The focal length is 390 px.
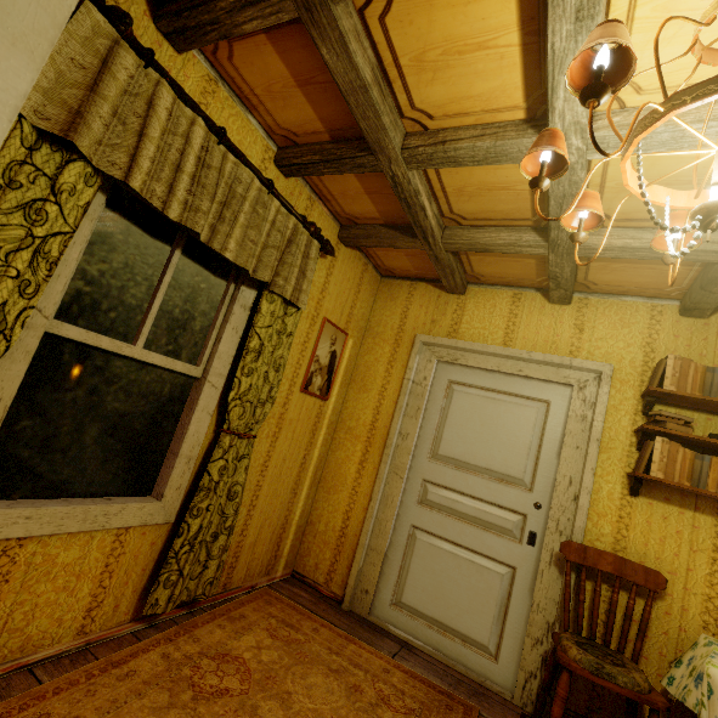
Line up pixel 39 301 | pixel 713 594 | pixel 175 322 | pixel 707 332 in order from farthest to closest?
1. pixel 707 332
2. pixel 713 594
3. pixel 175 322
4. pixel 39 301

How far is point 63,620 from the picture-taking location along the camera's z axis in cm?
183

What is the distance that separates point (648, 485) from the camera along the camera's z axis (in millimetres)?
2576

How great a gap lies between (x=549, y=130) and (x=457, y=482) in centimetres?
255

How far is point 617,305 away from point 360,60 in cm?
253

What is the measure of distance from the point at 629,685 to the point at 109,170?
332cm

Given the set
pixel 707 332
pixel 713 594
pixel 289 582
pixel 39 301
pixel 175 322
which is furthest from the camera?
pixel 289 582

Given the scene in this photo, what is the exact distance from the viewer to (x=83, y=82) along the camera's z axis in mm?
1351

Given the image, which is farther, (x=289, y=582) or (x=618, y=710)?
(x=289, y=582)

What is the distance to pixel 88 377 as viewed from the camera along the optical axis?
1807 mm

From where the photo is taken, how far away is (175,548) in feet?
7.17

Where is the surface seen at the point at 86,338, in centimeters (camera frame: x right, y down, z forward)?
(-122, -9, 174)

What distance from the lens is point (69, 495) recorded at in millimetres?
1836

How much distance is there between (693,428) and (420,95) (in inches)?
97.2

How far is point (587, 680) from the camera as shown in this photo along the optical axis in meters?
2.44

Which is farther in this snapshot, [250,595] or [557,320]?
[557,320]

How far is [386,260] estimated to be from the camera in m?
3.57

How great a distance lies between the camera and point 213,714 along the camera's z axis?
1763 millimetres

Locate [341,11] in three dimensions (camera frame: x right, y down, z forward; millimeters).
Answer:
(-63, -1288, 1416)

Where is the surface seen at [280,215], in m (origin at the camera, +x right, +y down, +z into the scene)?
(-0.48, -0.87, 2.33)

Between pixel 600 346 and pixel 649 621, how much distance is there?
5.81 feet

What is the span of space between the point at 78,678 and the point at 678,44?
3406 millimetres

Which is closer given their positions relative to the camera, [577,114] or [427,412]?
[577,114]
